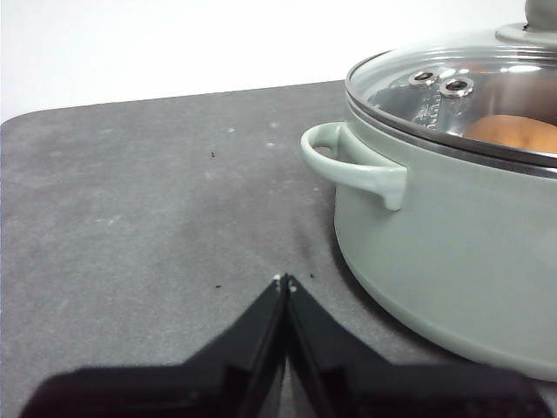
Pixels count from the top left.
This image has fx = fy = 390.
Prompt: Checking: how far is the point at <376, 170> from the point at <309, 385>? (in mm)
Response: 127

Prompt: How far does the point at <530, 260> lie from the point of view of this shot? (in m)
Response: 0.168

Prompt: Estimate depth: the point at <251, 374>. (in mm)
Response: 74

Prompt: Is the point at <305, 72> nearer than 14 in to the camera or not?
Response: No

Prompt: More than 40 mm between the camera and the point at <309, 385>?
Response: Yes

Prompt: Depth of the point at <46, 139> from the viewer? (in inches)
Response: 22.3

